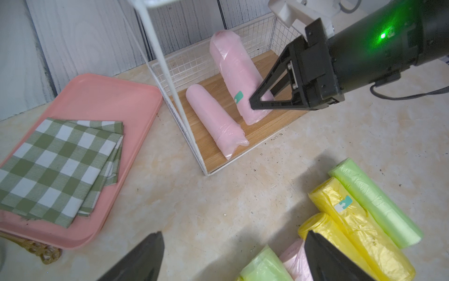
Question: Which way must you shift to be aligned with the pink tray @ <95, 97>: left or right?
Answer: left

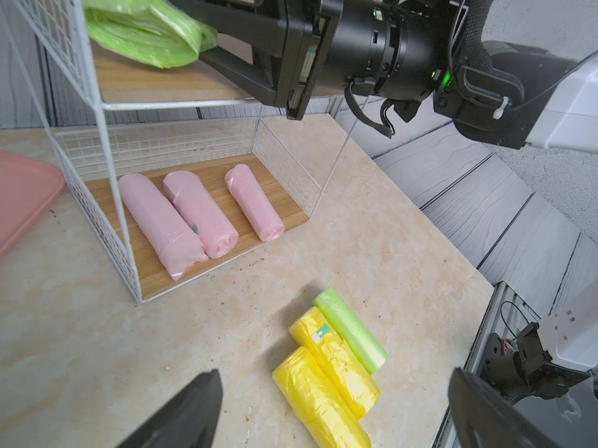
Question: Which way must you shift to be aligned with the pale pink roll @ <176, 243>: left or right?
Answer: left

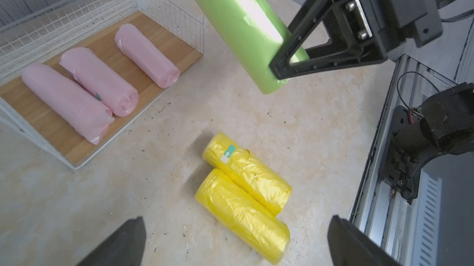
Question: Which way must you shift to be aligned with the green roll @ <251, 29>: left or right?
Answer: right

